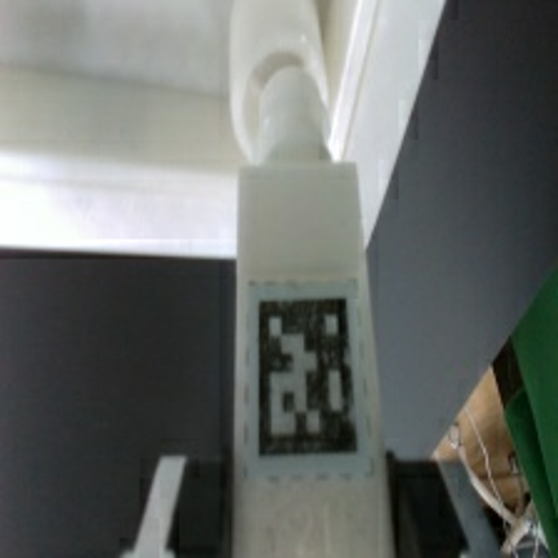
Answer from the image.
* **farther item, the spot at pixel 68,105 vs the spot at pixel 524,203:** the spot at pixel 524,203
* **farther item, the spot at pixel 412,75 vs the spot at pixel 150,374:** the spot at pixel 150,374
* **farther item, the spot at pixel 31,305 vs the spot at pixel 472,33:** the spot at pixel 31,305
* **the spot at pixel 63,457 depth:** 29 centimetres
